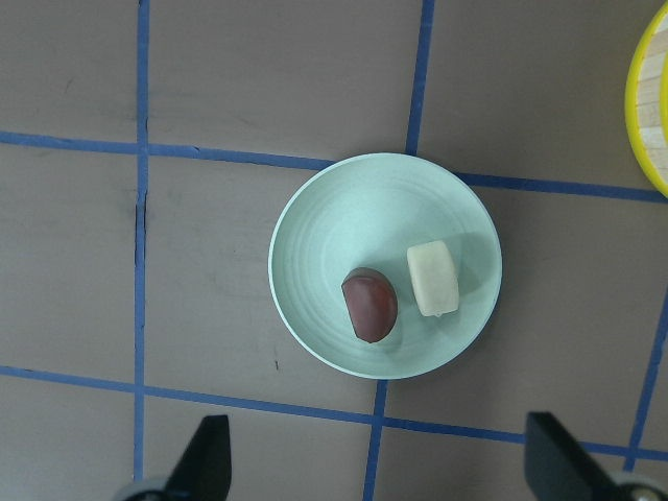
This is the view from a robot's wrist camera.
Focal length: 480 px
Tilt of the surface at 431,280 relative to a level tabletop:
10 deg
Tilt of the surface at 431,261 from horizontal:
33 deg
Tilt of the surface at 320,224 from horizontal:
7 deg
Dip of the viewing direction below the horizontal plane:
78 deg
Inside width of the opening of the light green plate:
19.0 centimetres
